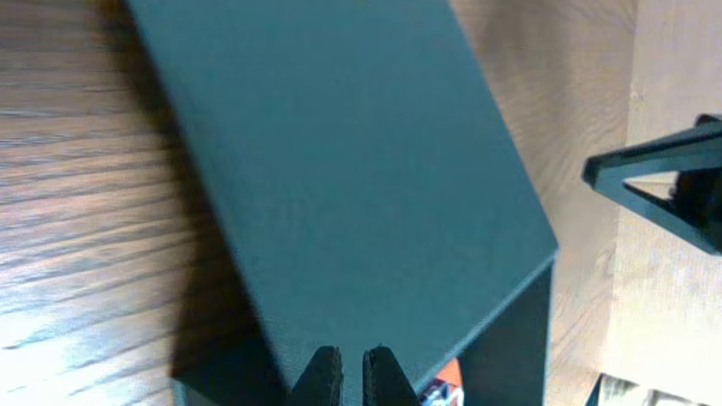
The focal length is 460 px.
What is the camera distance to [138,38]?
15.0cm

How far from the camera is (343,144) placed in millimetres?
169

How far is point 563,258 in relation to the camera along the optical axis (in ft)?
1.908

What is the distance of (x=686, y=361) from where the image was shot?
85.8cm

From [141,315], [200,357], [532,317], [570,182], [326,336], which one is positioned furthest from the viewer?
[570,182]

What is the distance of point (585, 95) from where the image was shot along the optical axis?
0.579m

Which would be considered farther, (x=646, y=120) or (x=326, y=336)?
(x=646, y=120)

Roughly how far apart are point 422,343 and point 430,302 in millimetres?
17

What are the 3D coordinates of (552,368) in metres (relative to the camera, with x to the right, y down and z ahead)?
(0.255, 0.222, 0.608)

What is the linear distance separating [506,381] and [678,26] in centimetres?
71.8

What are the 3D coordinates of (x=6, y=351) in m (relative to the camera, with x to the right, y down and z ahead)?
(-0.104, 0.044, 0.132)

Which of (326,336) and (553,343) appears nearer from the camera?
(326,336)

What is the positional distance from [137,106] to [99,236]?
0.045m

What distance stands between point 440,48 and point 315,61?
0.314 ft

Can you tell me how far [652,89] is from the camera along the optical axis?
77.3 cm

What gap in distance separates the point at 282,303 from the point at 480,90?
0.178 meters

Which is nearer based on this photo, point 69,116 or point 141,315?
point 69,116

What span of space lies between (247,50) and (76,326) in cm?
10.6

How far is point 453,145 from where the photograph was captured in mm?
221

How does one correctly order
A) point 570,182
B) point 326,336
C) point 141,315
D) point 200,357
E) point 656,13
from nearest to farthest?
point 326,336, point 141,315, point 200,357, point 570,182, point 656,13

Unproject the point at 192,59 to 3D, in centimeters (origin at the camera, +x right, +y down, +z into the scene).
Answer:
(-5.1, -4.4, 13.9)

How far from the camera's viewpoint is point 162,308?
0.169m

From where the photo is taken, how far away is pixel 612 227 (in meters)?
0.810
